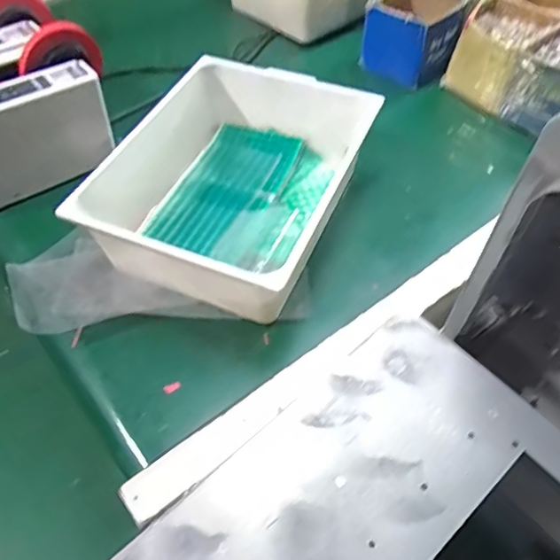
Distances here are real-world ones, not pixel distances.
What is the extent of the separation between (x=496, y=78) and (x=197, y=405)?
2.260ft

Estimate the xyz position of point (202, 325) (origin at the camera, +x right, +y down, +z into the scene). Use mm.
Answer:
(-95, 56, 654)

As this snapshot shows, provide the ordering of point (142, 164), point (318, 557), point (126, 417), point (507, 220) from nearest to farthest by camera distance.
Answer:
point (318, 557), point (507, 220), point (126, 417), point (142, 164)

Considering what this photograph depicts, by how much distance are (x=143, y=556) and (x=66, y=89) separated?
60.9cm

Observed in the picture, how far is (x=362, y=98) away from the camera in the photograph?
751mm

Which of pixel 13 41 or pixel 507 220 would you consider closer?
pixel 507 220

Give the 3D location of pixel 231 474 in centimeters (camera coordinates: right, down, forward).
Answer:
(-3.7, 15.1, 41.4)

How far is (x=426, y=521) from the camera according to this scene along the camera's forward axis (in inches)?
15.62

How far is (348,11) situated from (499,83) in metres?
0.391

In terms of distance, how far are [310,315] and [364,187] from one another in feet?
0.785

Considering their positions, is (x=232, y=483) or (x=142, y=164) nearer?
(x=232, y=483)

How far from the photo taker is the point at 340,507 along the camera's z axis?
1.321 feet

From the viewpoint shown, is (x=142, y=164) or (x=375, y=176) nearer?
(x=142, y=164)

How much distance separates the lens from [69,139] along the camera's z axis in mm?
855

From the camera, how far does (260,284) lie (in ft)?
1.812

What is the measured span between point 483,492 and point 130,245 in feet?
1.372

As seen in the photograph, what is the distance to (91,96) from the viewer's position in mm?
770

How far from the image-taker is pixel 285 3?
1.039m

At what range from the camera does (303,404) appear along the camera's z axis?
0.447 meters

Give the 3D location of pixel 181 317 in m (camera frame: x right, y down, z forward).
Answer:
(-0.122, 0.046, 0.659)

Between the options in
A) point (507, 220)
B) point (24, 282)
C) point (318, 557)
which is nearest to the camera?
point (318, 557)

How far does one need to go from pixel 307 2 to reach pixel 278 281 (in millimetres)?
688

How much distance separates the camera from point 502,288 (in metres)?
0.613
